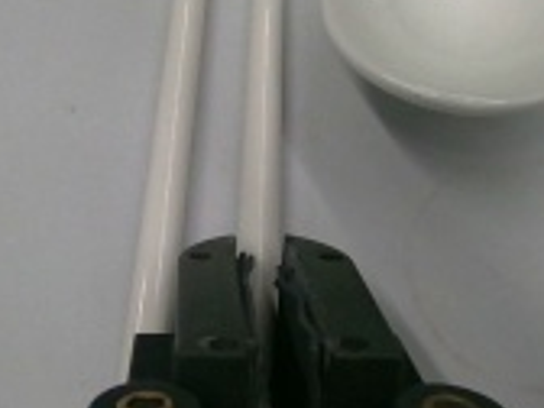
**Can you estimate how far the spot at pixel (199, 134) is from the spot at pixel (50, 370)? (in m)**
Approximately 0.048 meters.

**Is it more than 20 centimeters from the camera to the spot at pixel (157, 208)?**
no

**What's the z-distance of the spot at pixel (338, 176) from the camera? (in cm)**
Around 12.2 centimeters.

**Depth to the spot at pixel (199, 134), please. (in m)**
Somewhere near 0.125 meters.

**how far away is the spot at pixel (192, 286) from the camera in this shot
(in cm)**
Roughly 8.8 centimeters from the viewpoint.

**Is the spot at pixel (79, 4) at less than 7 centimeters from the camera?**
no

